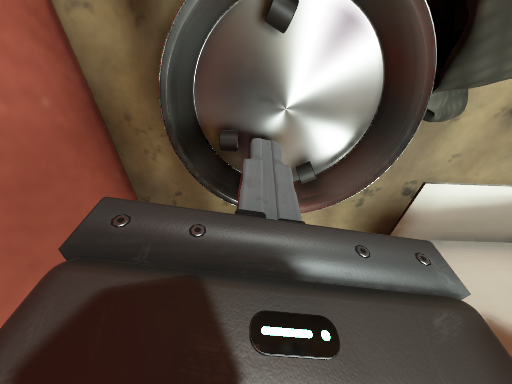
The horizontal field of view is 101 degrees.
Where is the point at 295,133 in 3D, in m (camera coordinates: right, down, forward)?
(0.030, -0.044, 0.159)

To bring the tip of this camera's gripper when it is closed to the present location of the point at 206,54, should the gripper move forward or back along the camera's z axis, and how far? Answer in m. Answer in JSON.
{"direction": "back", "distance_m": 0.023}

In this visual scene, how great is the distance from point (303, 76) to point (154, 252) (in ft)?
0.434

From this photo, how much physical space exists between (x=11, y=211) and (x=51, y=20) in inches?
4.48

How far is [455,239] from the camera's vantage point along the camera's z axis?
0.820 ft

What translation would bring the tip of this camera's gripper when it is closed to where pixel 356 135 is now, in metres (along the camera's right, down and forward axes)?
(0.070, -0.014, 0.009)

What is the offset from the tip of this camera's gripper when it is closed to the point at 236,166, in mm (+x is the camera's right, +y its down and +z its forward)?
(-22, 7, 28)

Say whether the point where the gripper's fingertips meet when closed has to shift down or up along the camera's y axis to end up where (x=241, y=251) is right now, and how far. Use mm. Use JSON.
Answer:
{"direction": "down", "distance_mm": 45}

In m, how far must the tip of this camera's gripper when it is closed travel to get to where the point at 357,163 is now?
0.073

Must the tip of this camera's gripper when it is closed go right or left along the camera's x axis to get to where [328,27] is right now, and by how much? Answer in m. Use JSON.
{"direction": "right", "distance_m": 0.035}

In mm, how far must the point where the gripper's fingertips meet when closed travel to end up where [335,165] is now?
66

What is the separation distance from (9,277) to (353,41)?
0.741ft

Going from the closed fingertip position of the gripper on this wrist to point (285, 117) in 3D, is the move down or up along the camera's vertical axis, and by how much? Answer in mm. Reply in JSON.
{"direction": "up", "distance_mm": 25}

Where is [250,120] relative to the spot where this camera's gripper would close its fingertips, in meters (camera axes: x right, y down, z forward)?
(-0.009, -0.023, 0.003)

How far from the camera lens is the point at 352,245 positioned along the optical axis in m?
0.067

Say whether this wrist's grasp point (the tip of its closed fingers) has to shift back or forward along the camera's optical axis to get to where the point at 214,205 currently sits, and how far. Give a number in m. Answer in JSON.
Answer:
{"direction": "forward", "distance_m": 0.074}

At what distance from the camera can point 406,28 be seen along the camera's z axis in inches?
4.02

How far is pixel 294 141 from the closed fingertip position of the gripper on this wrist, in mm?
29

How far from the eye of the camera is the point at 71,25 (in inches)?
5.07

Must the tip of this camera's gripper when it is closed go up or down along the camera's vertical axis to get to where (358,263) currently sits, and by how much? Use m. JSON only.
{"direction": "down", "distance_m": 0.049}
